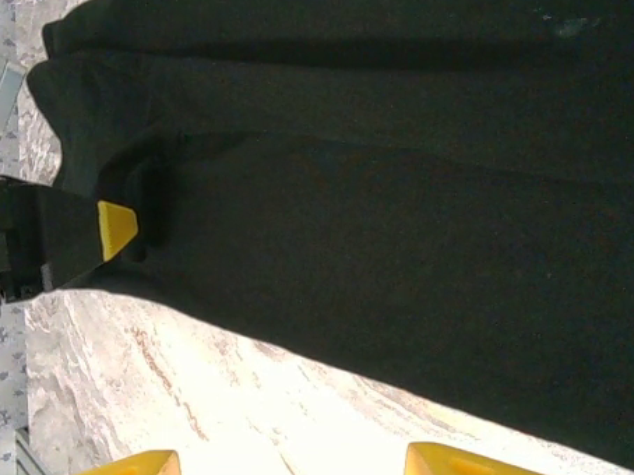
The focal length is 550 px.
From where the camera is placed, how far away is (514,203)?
19.8 centimetres

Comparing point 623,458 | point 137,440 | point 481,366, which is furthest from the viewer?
point 137,440

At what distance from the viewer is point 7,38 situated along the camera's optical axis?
671 mm

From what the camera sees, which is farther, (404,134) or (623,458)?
(404,134)

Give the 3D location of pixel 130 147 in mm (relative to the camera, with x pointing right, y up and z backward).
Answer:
(-124, 60, -360)

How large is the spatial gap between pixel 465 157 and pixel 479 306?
5.6 cm

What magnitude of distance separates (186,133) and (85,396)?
0.313 metres

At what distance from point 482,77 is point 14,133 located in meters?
0.649

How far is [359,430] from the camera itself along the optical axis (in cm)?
25.4

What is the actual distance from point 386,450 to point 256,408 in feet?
0.313

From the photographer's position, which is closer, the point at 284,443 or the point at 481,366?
the point at 481,366

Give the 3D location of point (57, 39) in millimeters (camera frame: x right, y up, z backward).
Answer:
(-215, 164, -448)

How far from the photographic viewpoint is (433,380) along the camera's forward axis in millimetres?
224

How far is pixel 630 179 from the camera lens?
0.561ft

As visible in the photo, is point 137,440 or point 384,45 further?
point 137,440

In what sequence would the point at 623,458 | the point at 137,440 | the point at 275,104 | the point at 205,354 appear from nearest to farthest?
the point at 623,458
the point at 275,104
the point at 205,354
the point at 137,440

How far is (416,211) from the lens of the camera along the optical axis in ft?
0.747

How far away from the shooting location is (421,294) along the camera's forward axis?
0.228 meters

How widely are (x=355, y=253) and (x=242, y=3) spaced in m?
0.150

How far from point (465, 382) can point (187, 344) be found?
0.212 meters

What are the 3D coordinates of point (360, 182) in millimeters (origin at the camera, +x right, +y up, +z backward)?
(20, 25, -249)

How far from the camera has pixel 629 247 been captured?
0.172m

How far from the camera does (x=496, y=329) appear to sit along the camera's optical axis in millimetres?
204
